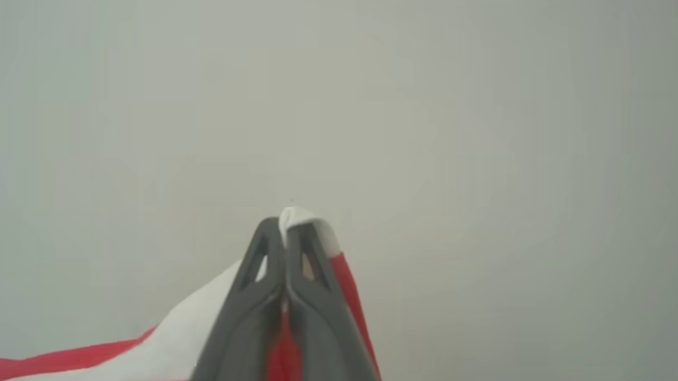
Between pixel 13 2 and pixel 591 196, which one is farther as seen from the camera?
pixel 13 2

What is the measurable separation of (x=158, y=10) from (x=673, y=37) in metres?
0.465

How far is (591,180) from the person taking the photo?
318mm

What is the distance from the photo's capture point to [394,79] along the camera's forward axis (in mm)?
340

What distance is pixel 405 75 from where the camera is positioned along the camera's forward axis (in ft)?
1.106

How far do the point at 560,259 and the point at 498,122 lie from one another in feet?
0.396

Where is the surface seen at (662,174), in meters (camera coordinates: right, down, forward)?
(0.231, -0.011, 0.305)

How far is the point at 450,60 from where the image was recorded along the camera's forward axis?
12.85 inches

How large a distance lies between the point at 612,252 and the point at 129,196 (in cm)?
49.6

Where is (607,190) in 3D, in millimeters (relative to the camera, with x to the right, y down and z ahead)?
(200, 0, 317)

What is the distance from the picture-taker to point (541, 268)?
0.340 m

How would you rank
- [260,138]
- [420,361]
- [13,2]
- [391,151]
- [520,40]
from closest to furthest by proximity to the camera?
[520,40]
[391,151]
[420,361]
[260,138]
[13,2]

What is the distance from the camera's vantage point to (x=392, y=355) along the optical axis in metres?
0.391

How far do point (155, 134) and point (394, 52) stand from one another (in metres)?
0.294

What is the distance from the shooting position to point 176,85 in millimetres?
457

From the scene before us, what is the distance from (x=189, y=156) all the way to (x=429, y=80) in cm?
28.5

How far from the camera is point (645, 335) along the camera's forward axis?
0.328 m

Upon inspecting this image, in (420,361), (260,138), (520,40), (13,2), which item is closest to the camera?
(520,40)

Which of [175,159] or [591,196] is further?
[175,159]

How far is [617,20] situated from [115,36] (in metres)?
0.480

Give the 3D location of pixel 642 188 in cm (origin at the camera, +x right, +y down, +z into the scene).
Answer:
(22.1, -0.1, 31.0)

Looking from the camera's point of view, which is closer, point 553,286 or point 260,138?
point 553,286

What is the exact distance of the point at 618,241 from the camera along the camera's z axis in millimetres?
321
